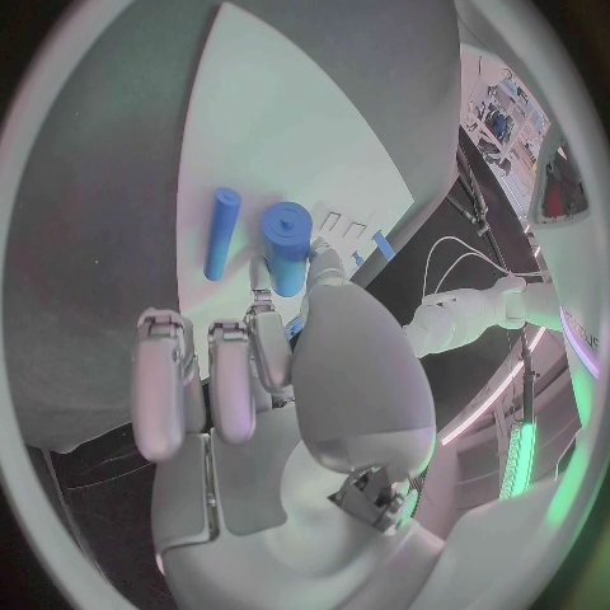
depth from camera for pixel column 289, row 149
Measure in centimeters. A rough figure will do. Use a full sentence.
The camera is separated from pixel column 289, row 149 by 8 centimeters.
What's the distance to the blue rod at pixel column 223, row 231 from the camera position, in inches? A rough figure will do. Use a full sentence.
From where the picture was taken, the blue rod at pixel column 223, row 231 is about 3 inches away.
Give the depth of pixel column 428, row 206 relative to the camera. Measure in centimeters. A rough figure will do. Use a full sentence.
Looking through the camera, pixel column 428, row 206 is about 40 centimeters away.
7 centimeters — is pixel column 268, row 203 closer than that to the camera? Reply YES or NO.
NO
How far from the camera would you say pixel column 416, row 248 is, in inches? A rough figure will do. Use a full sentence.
Pixel column 416, row 248 has a depth from the camera of 24 inches.
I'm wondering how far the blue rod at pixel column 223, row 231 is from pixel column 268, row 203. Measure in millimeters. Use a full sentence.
The vector from pixel column 268, row 203 to the blue rod at pixel column 223, row 231 has a length of 39 millimeters.
